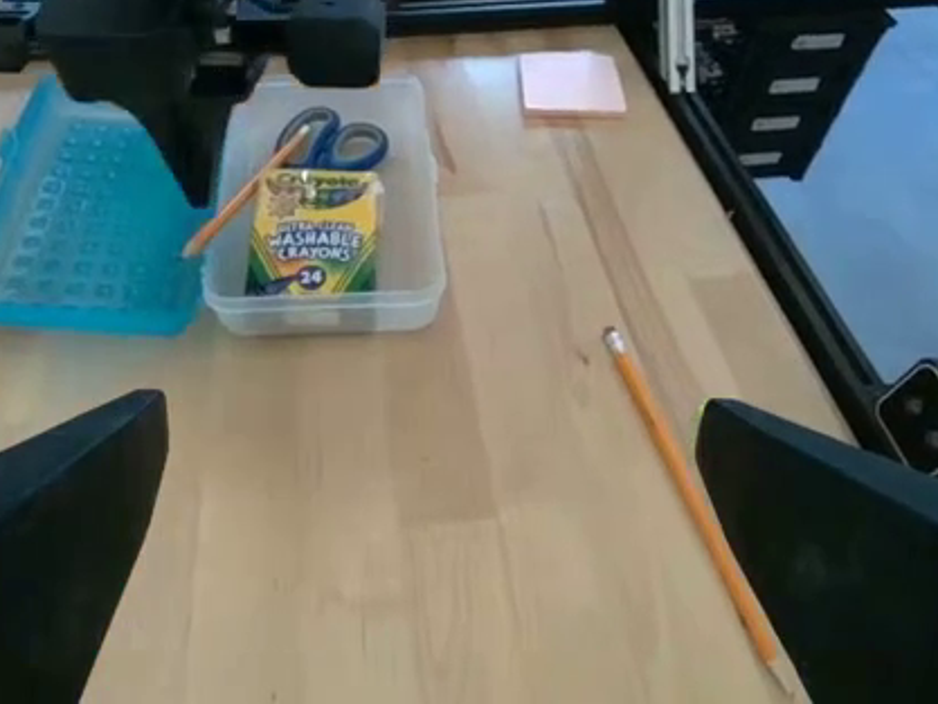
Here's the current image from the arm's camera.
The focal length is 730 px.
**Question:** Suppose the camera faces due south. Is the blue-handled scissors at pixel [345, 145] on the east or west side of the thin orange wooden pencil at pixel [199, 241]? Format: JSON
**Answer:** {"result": "west"}

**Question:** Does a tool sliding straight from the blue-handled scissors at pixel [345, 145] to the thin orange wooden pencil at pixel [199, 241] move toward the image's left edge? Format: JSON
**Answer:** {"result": "yes"}

